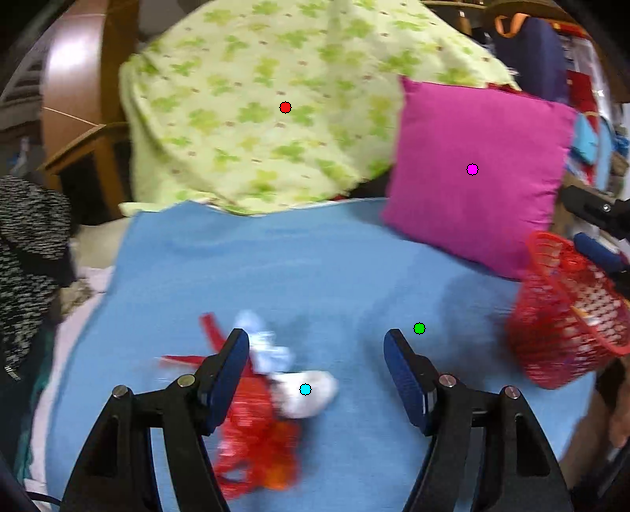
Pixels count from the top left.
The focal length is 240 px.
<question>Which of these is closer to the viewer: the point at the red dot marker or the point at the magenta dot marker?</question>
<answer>The point at the magenta dot marker</answer>
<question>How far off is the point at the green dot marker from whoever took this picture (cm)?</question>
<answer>30.4 cm</answer>
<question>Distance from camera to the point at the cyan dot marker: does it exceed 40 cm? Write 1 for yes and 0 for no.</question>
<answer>0</answer>
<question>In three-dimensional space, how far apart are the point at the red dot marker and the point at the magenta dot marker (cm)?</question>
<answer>75.5 cm</answer>
